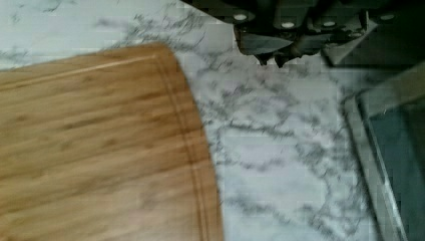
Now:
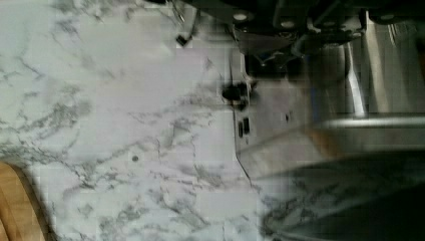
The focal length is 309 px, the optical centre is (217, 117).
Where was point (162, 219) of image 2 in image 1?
[265, 96]
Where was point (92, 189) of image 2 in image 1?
[216, 71]
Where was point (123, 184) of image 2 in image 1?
[237, 69]
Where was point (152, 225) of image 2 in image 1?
[258, 99]
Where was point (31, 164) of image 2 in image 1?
[175, 51]
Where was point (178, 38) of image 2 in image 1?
out of view
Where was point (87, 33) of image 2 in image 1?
out of view
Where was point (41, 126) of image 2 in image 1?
[179, 26]
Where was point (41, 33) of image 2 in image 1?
out of view
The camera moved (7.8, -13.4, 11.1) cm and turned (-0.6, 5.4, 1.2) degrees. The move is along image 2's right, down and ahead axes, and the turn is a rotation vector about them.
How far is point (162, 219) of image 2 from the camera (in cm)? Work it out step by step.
Same point in image 1: (265, 96)
Lens distortion: small
With the camera's turn undone = (265, 96) rotated by (0.6, -5.4, -1.2) degrees = (235, 92)
Disparity in y = 92 − 219 = -127 px
Pixels from centre = 92 − 117 = -25 px
Depth = (focal length × move down − pixels from centre × move ahead) / disparity = (309 × (-13.4) − (-25) × 11.1) / (-127) = (-4140.6 − (-277.5)) / (-127) = -3863.1 / (-127) = 30.4 cm
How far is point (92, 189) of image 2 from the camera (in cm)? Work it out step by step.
Same point in image 1: (216, 71)
Lens distortion: small
With the camera's turn undone = (216, 71) rotated by (0.6, -5.4, -1.2) degrees = (186, 68)
Disparity in y = 68 − 189 = -121 px
Pixels from centre = 68 − 117 = -49 px
Depth = (focal length × move down − pixels from centre × move ahead) / disparity = (309 × (-13.4) − (-49) × 11.1) / (-121) = (-4140.6 − (-543.9)) / (-121) = -3596.7 / (-121) = 29.7 cm
